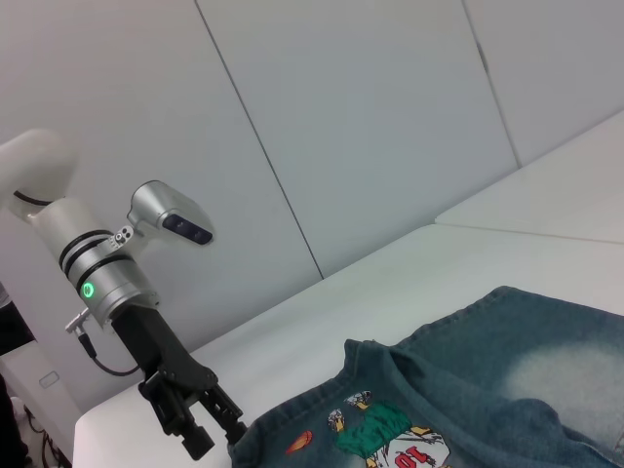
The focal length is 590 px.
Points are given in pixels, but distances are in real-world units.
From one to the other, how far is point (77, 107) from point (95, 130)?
3.5 centimetres

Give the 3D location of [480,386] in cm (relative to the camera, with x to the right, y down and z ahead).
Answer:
(13.1, 12.1, 47.8)

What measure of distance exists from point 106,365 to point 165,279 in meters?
0.143

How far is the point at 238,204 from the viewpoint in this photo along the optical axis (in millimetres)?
868

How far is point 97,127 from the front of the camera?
79.2cm

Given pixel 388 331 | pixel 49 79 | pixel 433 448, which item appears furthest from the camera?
pixel 49 79

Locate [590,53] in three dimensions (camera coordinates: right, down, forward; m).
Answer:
(0.463, -0.310, 1.013)

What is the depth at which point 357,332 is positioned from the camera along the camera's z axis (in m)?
0.672

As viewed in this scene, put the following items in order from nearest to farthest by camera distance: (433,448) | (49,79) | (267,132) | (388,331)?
1. (433,448)
2. (388,331)
3. (49,79)
4. (267,132)

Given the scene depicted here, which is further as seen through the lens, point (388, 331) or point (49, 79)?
point (49, 79)

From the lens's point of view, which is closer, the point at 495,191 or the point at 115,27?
the point at 115,27

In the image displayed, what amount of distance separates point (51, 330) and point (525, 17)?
859 mm

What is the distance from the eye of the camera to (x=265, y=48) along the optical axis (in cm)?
84.7

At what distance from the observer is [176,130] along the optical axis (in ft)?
2.708

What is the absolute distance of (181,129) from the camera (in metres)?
0.827

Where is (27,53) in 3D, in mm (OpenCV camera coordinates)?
(-366, -231, 753)

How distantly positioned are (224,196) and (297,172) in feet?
0.380

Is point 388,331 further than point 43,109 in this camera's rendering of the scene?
No

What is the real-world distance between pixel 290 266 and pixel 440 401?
18.88 inches

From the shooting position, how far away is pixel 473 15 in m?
0.934

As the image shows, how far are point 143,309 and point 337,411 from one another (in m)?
0.197

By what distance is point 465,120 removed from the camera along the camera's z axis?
95.8 cm

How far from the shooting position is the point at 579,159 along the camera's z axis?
0.914 m
